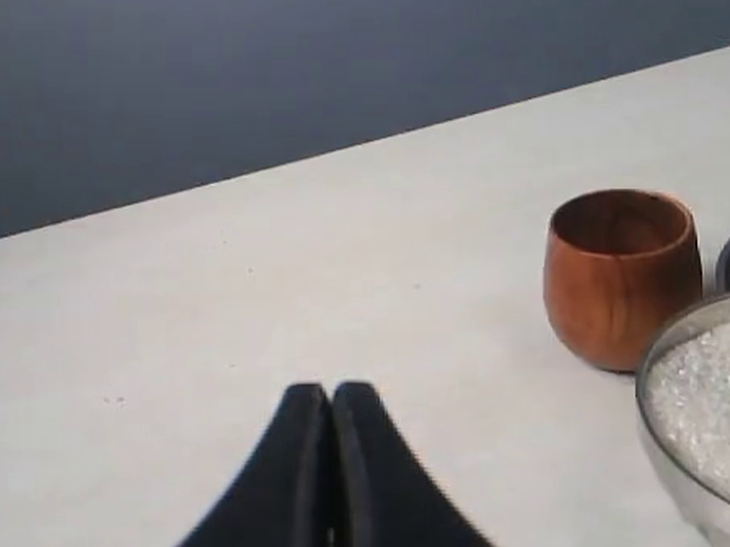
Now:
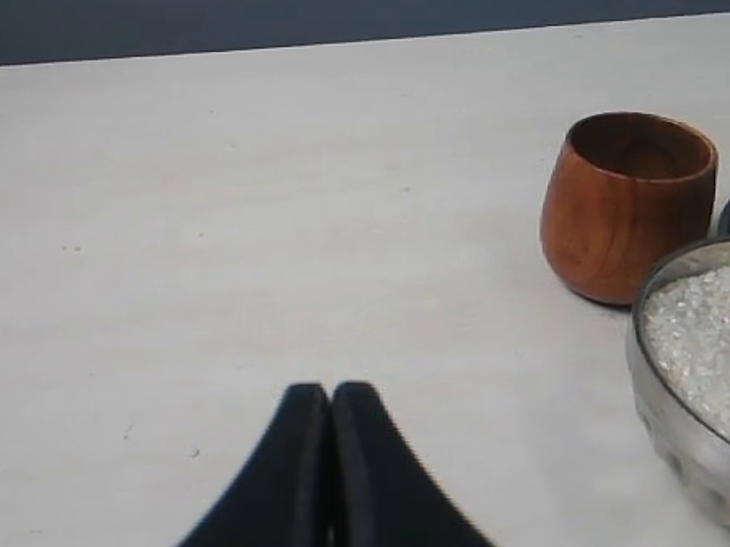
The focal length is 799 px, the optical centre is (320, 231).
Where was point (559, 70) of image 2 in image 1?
[546, 143]
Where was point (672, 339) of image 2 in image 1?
[676, 410]
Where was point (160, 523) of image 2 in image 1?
out of view
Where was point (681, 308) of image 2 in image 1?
[683, 376]
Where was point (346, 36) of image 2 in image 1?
[345, 136]
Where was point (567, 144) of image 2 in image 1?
[552, 230]
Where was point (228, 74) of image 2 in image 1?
[238, 203]
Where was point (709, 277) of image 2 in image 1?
[706, 339]
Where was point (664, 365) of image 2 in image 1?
[672, 437]
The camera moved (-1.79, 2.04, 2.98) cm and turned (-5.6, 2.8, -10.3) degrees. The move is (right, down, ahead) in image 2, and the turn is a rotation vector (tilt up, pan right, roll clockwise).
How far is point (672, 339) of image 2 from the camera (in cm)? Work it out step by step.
In image 1: (676, 410)
Lens distortion: small
Corrected for the turn = (676, 410) rotated by (5.6, -2.8, 10.3) degrees = (595, 382)
Parallax in x = 595 - 672 = -77 px
Pixels from centre = 595 - 320 = 275 px
Depth = (focal length * move right - pixels from centre * move ahead) / parallax = (799 * (-1.79) - 275 * 2.98) / (-77) = (-1430.21 - 819.5) / (-77) = -2249.71 / (-77) = 29.2 cm
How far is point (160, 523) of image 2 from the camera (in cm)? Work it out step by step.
In image 1: out of view, so can't triangulate
Estimated depth ~ 30.2 cm
